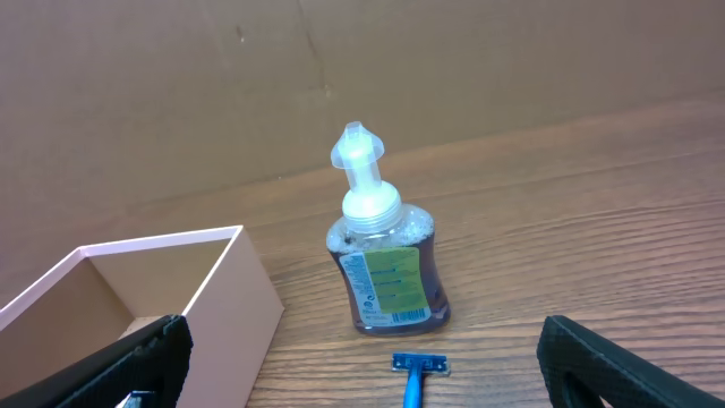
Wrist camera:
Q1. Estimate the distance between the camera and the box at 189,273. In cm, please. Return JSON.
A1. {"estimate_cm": 35.6}

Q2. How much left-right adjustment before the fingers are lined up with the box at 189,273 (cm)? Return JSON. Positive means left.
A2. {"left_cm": 16.6}

